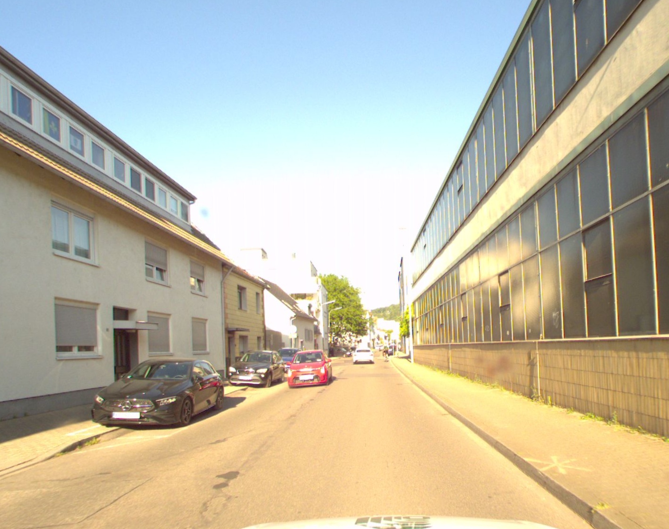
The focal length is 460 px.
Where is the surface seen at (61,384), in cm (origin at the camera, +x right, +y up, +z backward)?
(-724, -325, -1289)

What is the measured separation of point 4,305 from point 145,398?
4521 mm

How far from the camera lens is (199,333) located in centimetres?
2244

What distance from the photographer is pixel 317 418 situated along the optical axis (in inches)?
375

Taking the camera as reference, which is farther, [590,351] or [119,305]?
[119,305]

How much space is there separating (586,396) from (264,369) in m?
14.6

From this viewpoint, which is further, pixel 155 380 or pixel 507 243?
pixel 507 243

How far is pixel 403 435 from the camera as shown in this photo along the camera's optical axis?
7.32 m

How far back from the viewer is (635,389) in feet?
19.3

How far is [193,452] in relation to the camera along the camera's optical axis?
6818 millimetres

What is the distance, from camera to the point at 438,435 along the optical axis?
7.17 m

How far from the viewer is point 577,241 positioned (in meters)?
8.06

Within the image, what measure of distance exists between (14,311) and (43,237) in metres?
2.21

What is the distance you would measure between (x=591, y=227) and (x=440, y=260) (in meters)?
14.7

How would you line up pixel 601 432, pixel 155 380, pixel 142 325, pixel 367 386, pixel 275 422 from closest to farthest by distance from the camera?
pixel 601 432 → pixel 275 422 → pixel 155 380 → pixel 142 325 → pixel 367 386

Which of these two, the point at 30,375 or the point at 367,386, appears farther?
the point at 367,386

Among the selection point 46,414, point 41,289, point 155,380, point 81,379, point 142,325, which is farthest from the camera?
point 142,325

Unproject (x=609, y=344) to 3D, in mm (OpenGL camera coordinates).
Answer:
(4281, -1191, -6565)

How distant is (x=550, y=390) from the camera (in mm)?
8741

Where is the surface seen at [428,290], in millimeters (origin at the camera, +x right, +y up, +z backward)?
(5606, -1529, -26487)

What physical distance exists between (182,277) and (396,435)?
51.6 feet

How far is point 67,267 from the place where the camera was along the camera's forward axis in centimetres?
1378

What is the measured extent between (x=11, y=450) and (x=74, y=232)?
818cm
